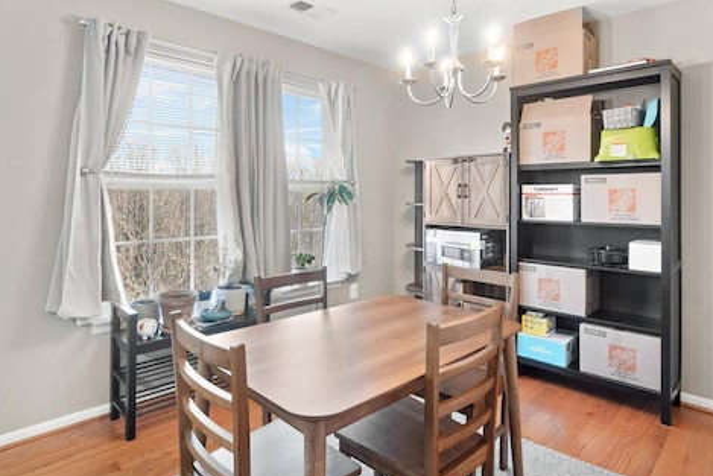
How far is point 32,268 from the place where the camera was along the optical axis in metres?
2.44

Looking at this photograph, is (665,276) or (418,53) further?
(418,53)

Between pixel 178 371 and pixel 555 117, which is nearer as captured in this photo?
pixel 178 371

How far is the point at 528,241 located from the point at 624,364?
1026mm

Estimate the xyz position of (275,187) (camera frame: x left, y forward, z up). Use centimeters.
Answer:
(58, 336, 36)

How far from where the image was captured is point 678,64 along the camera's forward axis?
9.85ft

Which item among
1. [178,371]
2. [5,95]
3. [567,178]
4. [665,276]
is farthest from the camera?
[567,178]

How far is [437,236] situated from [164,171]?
2.09m

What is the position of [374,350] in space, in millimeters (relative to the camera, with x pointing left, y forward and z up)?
(-65, 1743, -416)

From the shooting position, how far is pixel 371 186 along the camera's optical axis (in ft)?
14.2

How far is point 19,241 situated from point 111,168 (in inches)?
24.6

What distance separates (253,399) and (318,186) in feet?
8.75

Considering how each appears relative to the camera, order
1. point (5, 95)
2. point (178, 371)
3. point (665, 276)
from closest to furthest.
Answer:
point (178, 371) → point (5, 95) → point (665, 276)

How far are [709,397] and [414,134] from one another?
292 cm

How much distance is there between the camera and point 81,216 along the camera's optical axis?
250 centimetres

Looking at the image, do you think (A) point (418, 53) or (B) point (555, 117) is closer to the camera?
(B) point (555, 117)

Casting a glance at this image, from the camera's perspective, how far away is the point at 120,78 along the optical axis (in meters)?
2.61

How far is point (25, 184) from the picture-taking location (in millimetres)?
2395

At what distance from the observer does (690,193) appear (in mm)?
2988

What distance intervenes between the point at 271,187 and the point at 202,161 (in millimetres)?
491

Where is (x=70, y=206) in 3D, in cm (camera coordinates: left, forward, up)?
(156, 250, 17)

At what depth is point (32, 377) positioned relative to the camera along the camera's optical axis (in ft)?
8.08

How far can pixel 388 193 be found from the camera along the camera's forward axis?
4.50 metres
